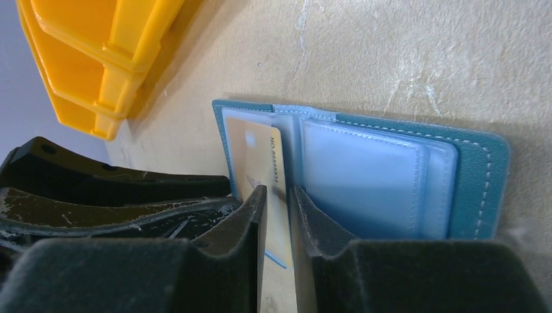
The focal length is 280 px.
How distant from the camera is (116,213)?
0.148 metres

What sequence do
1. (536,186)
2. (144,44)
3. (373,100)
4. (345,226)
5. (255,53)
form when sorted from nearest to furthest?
(536,186) < (373,100) < (345,226) < (255,53) < (144,44)

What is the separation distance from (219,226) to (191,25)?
0.161 meters

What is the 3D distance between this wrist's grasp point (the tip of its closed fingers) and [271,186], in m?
0.009

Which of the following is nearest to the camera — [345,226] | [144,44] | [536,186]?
[536,186]

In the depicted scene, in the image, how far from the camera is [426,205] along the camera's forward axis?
3.73 inches

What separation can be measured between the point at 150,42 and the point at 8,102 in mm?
619

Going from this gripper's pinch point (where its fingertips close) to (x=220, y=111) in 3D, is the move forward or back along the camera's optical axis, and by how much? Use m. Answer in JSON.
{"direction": "forward", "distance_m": 0.037}

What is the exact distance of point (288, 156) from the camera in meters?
0.143

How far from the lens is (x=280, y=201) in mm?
157

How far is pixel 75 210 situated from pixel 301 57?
0.132m

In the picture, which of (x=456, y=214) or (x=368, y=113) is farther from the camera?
(x=368, y=113)

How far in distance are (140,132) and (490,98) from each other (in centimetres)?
38.8

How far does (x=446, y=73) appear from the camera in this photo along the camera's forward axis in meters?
0.085

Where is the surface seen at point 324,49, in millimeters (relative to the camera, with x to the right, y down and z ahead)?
(18, -46, 117)

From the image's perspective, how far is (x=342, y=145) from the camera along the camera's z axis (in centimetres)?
11.6

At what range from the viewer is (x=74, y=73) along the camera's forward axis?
0.935 ft

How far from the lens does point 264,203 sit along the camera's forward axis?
0.413 feet

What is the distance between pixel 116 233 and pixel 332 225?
0.117 metres

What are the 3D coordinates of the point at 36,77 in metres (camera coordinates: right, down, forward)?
(-0.525, -0.180, 0.599)

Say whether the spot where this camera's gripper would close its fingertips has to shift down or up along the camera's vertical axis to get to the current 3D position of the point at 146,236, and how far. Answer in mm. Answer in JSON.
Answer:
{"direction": "down", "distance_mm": 28}

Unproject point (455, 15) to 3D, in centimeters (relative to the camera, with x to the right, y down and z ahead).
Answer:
(5.0, -4.1, 7.9)

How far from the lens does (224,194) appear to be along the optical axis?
20.6cm

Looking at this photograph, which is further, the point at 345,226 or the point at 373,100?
the point at 345,226

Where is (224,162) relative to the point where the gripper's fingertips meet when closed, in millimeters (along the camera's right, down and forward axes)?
(-42, -15, 65)

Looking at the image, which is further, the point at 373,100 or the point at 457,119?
the point at 373,100

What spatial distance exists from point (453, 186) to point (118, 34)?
20.7 cm
